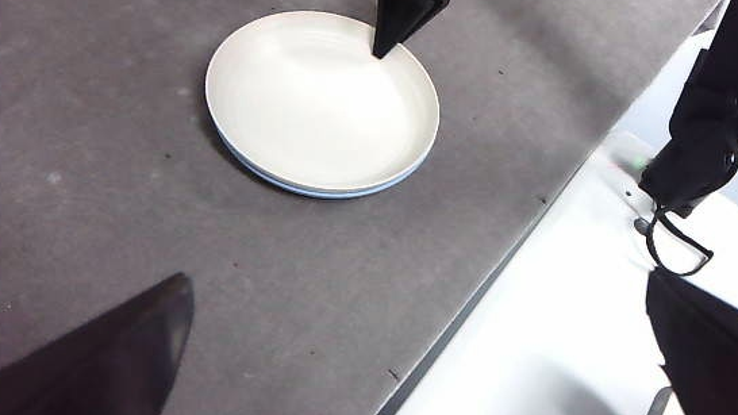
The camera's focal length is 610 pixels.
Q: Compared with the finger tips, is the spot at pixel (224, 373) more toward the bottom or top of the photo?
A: bottom
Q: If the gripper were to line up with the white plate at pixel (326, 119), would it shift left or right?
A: left
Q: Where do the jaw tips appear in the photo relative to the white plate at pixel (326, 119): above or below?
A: below
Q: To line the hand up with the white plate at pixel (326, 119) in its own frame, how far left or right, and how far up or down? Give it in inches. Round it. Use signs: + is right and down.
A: -3, 4
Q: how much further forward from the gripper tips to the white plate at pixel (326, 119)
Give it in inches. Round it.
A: 16
